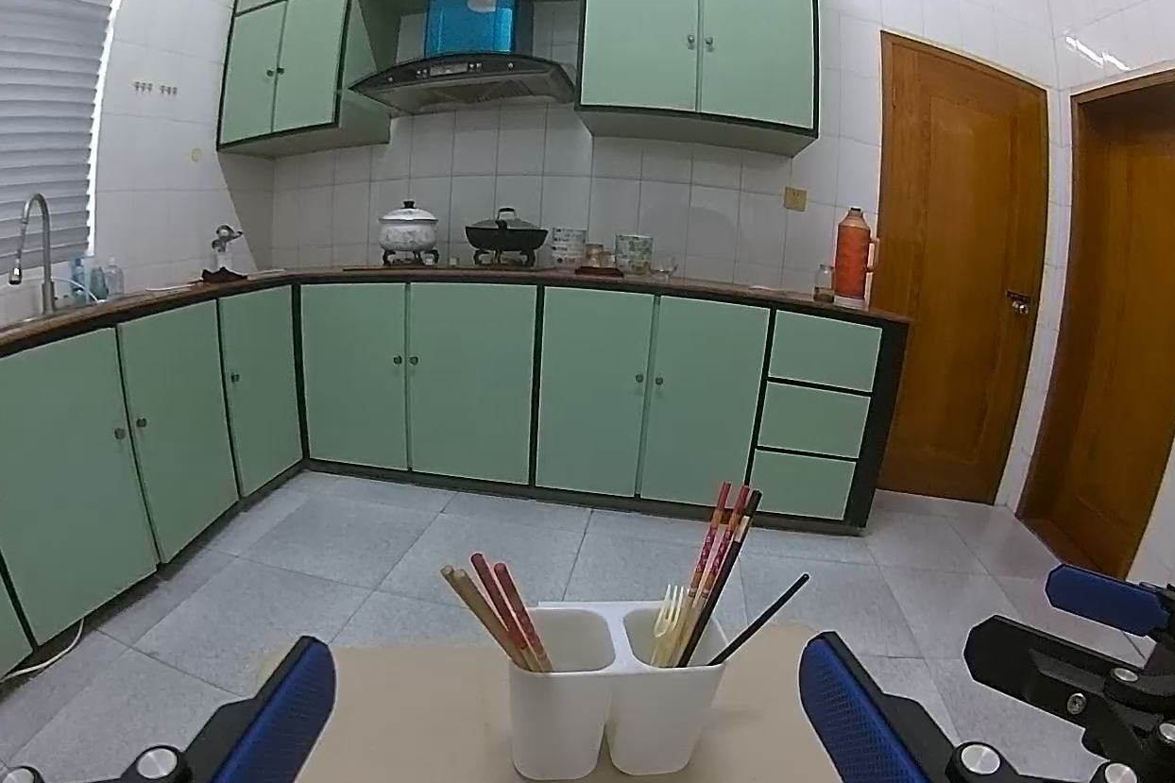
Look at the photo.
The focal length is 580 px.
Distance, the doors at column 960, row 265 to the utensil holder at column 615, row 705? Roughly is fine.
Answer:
roughly 244 cm
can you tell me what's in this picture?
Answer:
it's a tiled kitchen with green cabinets and wooden doors, seen from a robot or gripper camera with a white utensil holder in front.
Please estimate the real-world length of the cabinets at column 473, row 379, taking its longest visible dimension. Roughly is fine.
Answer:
Maybe 68 cm.
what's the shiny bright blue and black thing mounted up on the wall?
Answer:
a range hood
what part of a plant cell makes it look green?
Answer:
the chloroplasts
